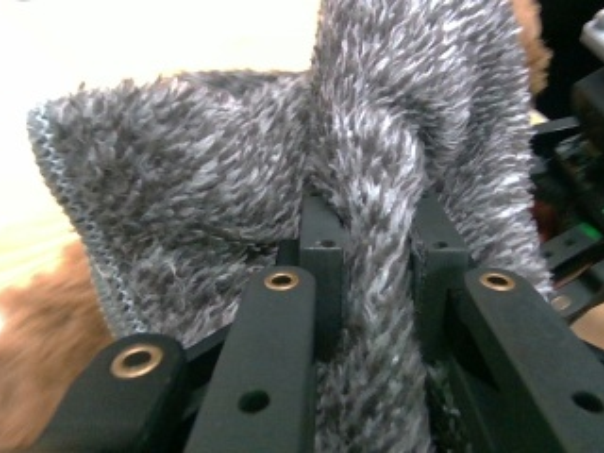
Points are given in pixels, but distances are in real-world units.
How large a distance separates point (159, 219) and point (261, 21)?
0.30 meters

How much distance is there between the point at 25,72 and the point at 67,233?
12.5 centimetres

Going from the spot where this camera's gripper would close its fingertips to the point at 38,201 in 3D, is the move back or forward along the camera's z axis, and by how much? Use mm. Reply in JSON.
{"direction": "forward", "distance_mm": 120}

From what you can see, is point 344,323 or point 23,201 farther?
point 23,201

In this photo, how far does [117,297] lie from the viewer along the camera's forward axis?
4.05 inches

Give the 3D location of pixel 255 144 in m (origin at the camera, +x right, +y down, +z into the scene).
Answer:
(-0.011, -0.020, 0.100)

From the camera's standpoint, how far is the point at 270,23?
1.145 feet

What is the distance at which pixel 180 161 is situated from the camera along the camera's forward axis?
98 millimetres

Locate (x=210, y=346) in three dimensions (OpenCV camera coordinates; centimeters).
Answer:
(-1.6, 2.1, 7.2)

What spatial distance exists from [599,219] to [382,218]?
0.378ft

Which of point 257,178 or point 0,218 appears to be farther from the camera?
point 0,218

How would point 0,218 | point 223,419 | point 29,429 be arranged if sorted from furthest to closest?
point 0,218
point 29,429
point 223,419

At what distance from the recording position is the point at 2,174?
232mm

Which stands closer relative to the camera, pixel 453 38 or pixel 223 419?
pixel 223 419

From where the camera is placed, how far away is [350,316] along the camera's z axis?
0.260 ft

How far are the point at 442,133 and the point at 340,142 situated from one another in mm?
25

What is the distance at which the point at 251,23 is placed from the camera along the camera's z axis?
344 mm

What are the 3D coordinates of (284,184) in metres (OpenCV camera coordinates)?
(-0.004, -0.010, 0.099)

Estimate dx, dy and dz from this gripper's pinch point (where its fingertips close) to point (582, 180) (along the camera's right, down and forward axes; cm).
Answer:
(9.7, -1.4, 4.6)

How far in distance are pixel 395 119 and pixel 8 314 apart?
0.20 metres

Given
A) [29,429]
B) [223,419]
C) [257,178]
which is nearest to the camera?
[223,419]

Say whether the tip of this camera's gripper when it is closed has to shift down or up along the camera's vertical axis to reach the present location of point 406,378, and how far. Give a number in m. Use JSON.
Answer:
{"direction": "down", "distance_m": 0.033}

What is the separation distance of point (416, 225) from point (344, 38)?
0.04 metres

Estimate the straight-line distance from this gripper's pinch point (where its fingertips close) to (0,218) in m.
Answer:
0.20

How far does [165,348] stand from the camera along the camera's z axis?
0.206 feet

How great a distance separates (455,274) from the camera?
7.6 centimetres

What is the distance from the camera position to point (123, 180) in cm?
9.9
